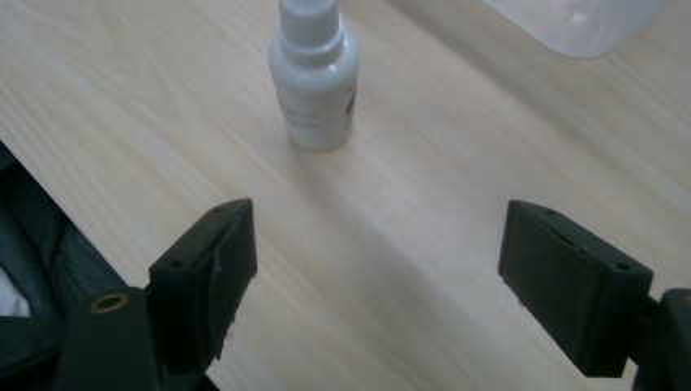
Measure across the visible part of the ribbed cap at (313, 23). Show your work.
Real span ≈ 1.6 cm
Edges: (281, 23), (338, 23)
Apparent span = 338 - 281 = 57 px
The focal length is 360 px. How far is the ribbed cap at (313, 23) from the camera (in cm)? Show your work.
Depth = focal length * real span / apparent span = 360 * 1.6 / 57 = 10.1 cm
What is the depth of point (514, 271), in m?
0.094
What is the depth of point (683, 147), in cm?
16.6
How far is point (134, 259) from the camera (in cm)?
14.5
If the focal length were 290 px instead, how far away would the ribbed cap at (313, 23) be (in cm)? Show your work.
Depth = focal length * real span / apparent span = 290 * 1.6 / 57 = 8.1 cm
